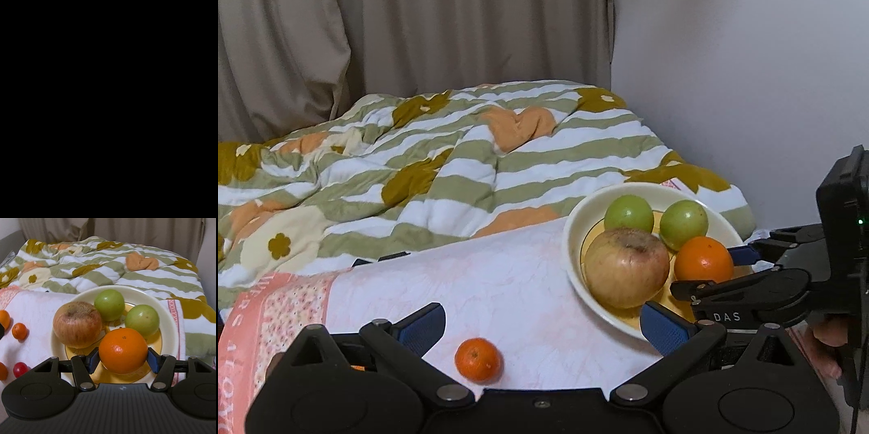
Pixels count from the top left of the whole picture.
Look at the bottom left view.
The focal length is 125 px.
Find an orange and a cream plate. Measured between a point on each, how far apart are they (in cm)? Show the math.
Orange: pixel (123, 350), depth ≈ 11.3 cm
Cream plate: pixel (169, 316), depth ≈ 19.4 cm
Gap in the image plane ≈ 8.3 cm
Depth gap = 19.4 - 11.3 = 8.1 cm
Straight-line distance = √(gap in the image plane² + depth gap²) = √(8.3² + 8.1²) = 11.6 cm
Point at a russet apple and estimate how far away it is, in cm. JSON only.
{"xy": [77, 324], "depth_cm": 14.2}
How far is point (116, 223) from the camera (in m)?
0.972
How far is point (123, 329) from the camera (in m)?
0.132
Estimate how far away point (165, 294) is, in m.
0.478
